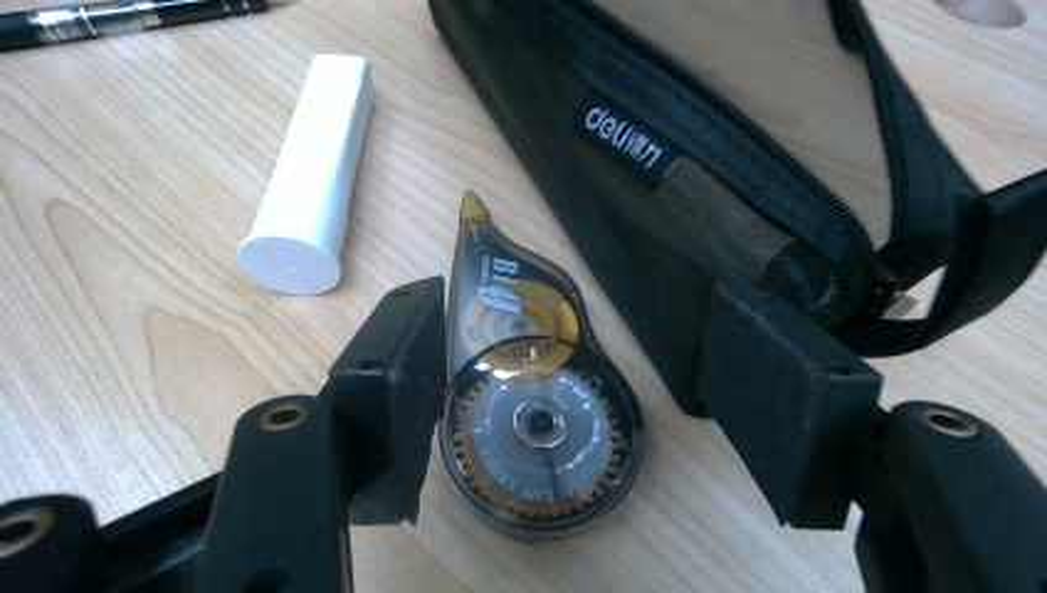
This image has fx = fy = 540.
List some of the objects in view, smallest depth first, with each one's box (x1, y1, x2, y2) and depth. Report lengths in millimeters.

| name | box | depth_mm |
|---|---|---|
| black pencil case | [430, 0, 1047, 415] | 102 |
| white eraser stick | [237, 54, 375, 294] | 142 |

